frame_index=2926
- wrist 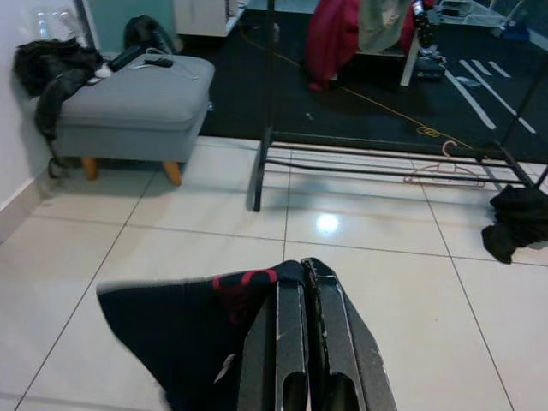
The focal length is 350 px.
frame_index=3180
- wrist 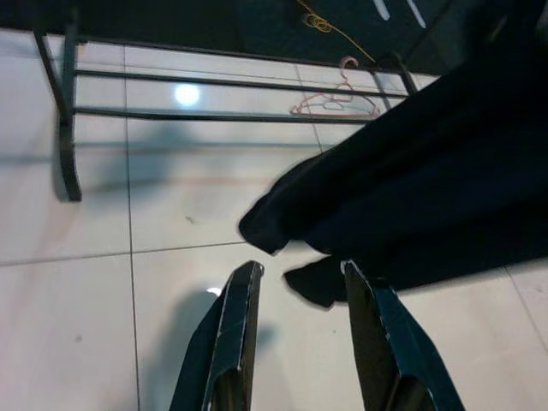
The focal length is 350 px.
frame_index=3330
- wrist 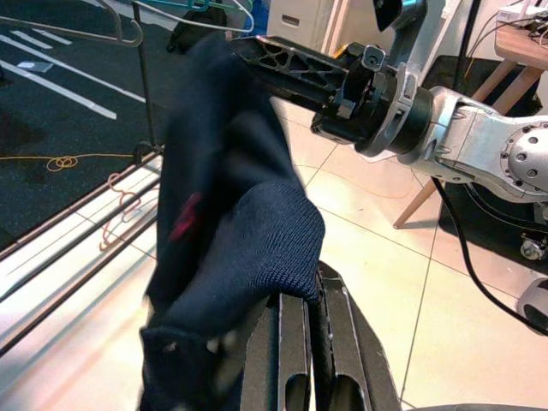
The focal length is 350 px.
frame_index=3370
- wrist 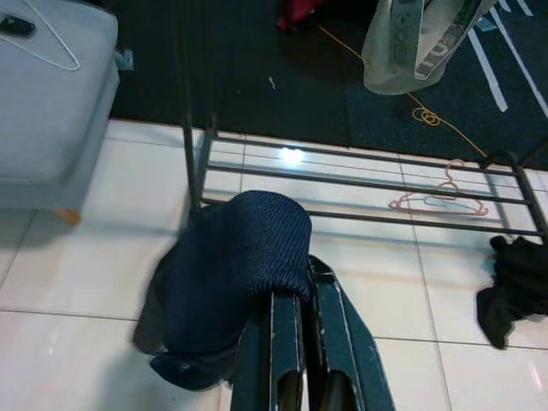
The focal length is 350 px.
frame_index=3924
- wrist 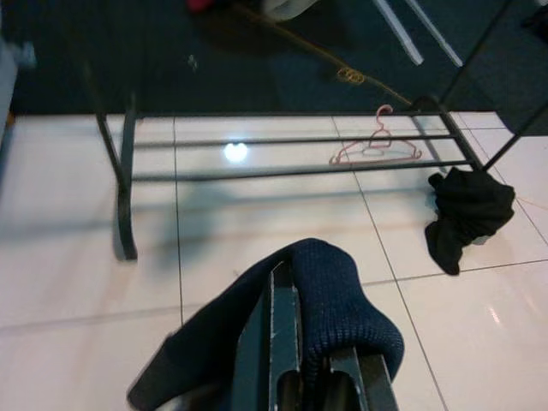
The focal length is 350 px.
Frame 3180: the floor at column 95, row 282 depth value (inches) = 26.0
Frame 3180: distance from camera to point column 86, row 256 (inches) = 26.5
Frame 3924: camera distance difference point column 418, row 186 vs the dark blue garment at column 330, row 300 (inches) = 38.7
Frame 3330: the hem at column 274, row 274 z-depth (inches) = 3.3
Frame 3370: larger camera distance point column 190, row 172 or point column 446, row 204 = point column 446, row 204
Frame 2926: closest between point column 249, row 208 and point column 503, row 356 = point column 503, row 356
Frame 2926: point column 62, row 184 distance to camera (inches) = 48.5
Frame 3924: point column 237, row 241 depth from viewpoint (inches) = 33.6
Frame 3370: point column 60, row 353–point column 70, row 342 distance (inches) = 1.0
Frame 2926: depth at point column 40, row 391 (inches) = 29.1
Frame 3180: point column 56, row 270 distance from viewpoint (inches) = 25.4
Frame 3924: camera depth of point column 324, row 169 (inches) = 36.5
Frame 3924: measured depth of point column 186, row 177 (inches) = 32.5
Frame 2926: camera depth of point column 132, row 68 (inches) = 47.5
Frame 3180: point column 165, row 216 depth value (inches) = 30.1
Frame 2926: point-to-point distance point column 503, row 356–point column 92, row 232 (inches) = 46.8
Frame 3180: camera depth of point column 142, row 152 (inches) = 31.8
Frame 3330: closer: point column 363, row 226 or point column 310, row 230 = point column 310, row 230
